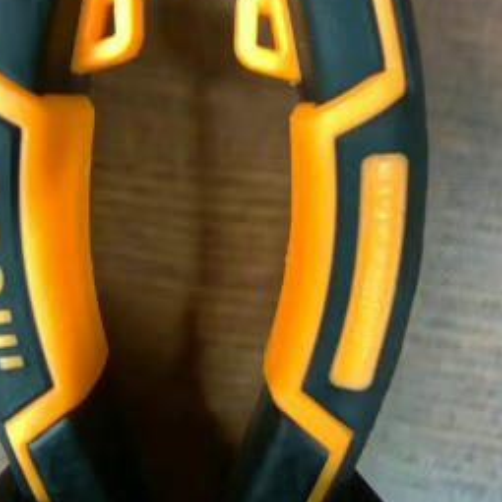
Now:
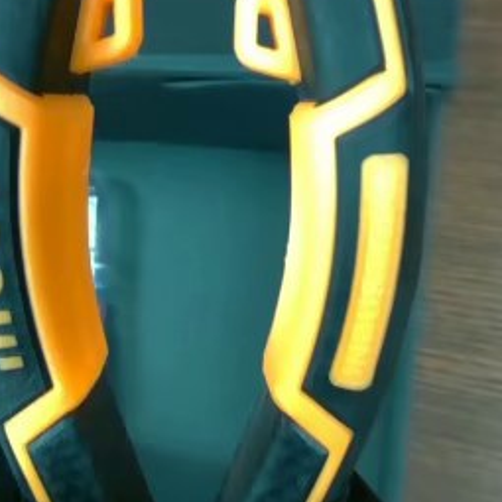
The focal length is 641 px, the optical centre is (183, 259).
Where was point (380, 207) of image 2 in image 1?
moved
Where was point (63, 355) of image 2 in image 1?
moved
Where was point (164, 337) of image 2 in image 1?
out of view
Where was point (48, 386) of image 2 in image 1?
moved
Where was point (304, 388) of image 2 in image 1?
moved
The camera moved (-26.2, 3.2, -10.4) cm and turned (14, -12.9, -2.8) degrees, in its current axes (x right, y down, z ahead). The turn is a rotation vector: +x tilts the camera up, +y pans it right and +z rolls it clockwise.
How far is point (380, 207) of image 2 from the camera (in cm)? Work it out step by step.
Match in image 1: it moved, so can't triangulate
Estimated depth: about 6.2 cm
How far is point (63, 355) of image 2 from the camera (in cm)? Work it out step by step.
Match in image 1: it moved, so can't triangulate
Estimated depth: about 6.8 cm
